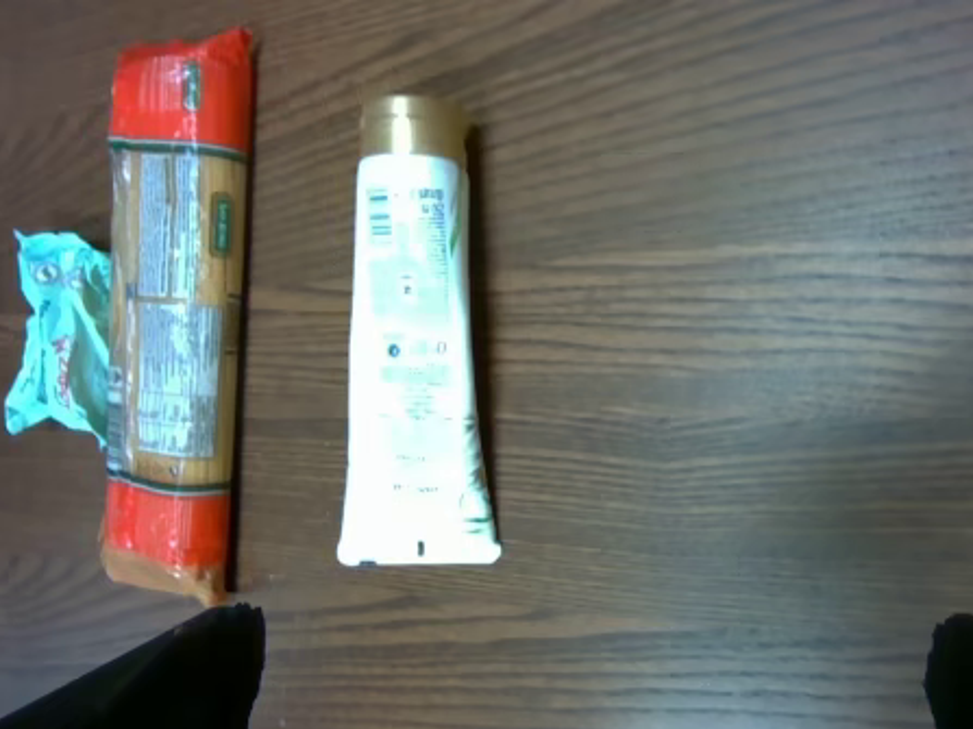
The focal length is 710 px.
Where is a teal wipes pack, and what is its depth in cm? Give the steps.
Position in the image: (66, 270)
Edge pixels: (55, 419), (61, 234)
Size in pixels = √((61 − 55)² + (419 − 234)²) = 185 px
True size ≈ 11.1 cm
Distance = focal length × true size / size in pixels = 710 × 11.1 / 185 = 42.6 cm
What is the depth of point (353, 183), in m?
0.366
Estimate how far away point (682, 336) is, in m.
0.307
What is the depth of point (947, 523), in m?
0.272
